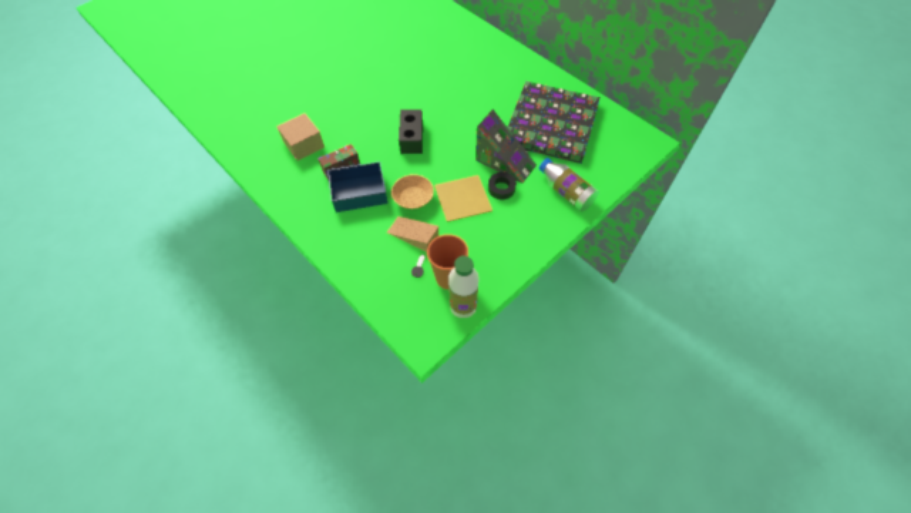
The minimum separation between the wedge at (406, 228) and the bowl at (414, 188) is 2.1 cm.
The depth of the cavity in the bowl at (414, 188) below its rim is 1.9 cm.
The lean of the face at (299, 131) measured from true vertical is 89 degrees.
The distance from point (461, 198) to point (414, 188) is 10.0 cm.
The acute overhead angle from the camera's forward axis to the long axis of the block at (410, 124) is 0 degrees.
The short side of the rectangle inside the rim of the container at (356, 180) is 7.8 cm.
